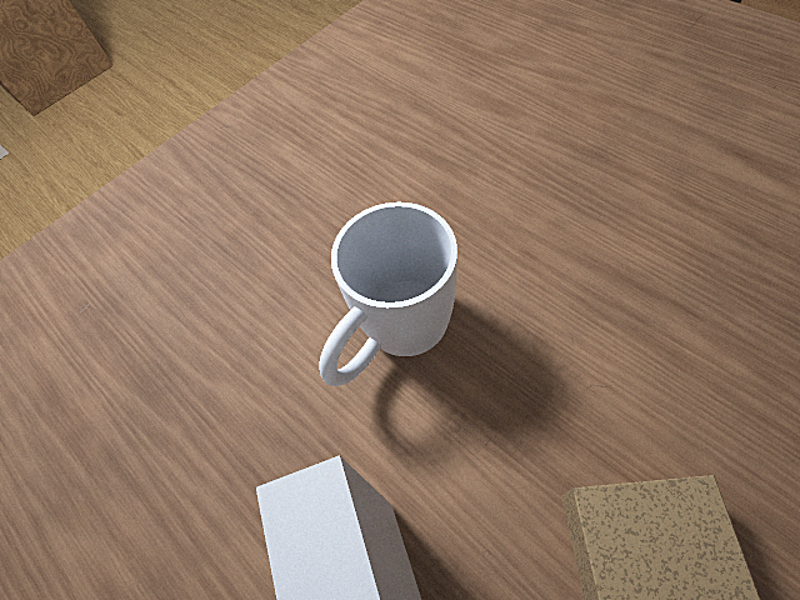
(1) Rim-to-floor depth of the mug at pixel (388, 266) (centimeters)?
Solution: around 7.7 cm
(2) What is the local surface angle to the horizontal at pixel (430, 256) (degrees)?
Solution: around 86°
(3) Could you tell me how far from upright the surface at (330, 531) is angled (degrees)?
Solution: around 90°
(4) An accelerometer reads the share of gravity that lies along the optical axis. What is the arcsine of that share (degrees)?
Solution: around 61°
